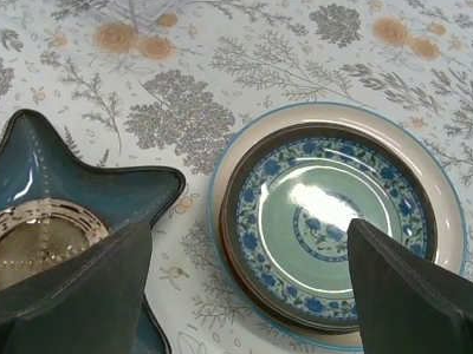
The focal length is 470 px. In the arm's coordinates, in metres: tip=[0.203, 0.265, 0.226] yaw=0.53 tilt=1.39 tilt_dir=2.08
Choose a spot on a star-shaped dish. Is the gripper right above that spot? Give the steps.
Star-shaped dish: at (37, 204)
Going straight down, the gripper lands at: (218, 342)
Gap right in the image ~ -0.142 m
Gap up in the image ~ 0.092 m
Image right, in the arm's axes = (cos(yaw), sin(yaw)) = (cos(0.53), sin(0.53)) = (0.863, 0.506)
Image up, in the arm's axes = (-sin(yaw), cos(yaw)) = (-0.506, 0.863)
Move = gap right * image right + gap up * image up = -0.142 * (0.863, 0.506) + 0.092 * (-0.506, 0.863) = (-0.169, 0.008) m
Target = tip + move = (0.203, 0.265) + (-0.169, 0.008) = (0.034, 0.273) m
Length of the move = sqrt((-0.169)**2 + 0.008**2) = 0.169 m
Lined up (within 0.02 m)? 0.169 >= 0.02, so no
